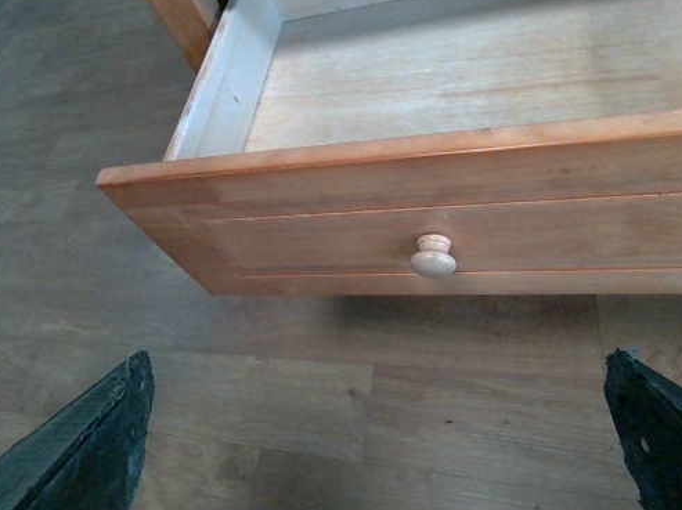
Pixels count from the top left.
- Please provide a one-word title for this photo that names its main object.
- Drawer
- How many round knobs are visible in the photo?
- One knob
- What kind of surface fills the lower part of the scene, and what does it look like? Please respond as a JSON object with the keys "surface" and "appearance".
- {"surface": "floor", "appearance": "greyish-brown wood-look planks"}
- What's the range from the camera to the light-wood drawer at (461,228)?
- About 29.8 cm.
